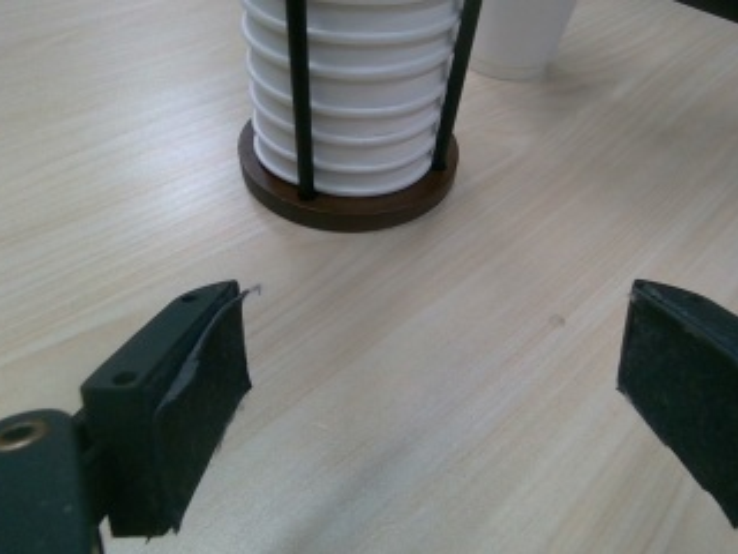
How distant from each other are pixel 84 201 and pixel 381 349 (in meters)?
0.153

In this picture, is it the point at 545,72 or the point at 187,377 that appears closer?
the point at 187,377

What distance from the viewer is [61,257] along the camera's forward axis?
206mm

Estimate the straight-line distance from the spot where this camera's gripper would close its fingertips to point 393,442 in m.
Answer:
0.066

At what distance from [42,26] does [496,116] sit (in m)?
0.306

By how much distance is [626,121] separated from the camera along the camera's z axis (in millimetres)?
299

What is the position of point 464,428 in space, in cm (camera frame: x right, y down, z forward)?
(3.2, 5.0, 16.5)

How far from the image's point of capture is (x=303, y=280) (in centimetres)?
20.4

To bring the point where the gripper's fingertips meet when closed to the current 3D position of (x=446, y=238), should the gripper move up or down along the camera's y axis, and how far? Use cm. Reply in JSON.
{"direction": "up", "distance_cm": 2.5}

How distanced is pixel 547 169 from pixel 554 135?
3.6cm

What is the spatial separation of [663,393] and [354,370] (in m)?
0.109

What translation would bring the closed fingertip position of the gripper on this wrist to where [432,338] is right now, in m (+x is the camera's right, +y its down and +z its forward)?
(0.011, 0.015, 0.075)

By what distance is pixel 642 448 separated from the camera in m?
0.162

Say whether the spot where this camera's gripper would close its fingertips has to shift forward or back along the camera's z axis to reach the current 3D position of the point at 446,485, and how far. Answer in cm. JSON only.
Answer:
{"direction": "forward", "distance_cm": 3.9}

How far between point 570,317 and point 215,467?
0.141 metres

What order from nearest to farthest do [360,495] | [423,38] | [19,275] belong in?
1. [360,495]
2. [423,38]
3. [19,275]

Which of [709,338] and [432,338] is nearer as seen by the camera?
[709,338]

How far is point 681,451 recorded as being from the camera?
8.1 centimetres

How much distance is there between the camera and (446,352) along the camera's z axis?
0.603 feet

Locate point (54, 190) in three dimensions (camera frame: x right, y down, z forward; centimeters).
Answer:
(-14.4, -4.0, 23.2)

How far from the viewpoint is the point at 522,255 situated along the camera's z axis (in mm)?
219

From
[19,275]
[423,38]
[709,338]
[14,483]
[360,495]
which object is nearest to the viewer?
[14,483]

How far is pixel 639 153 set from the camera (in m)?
0.276

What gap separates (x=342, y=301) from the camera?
7.77 inches

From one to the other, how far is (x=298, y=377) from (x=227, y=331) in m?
0.091

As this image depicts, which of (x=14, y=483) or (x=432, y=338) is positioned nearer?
(x=14, y=483)

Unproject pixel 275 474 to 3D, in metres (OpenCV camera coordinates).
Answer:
(-0.028, 0.060, 0.152)
